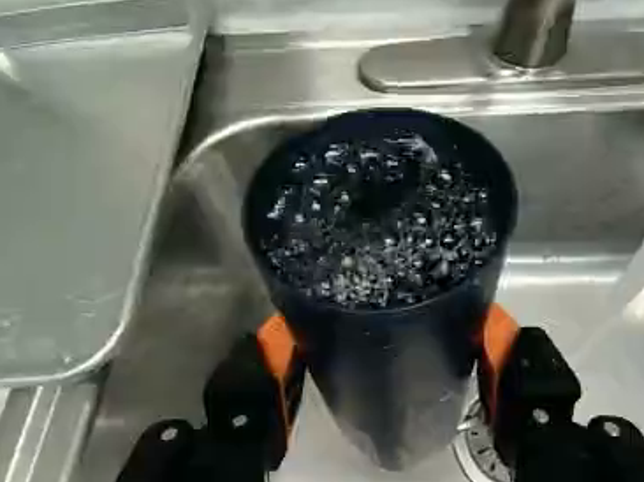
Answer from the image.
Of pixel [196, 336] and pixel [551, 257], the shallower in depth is pixel [196, 336].
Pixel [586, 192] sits 13.7 inches from the camera.
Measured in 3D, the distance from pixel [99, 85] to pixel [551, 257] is 18.3 inches.
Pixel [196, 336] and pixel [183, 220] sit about 3.4 inches from each other.
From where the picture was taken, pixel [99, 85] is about 15.9 inches away.
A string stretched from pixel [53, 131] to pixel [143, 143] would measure 3.5 inches.
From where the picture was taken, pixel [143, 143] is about 13.8 inches away.
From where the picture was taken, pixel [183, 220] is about 12.2 inches away.
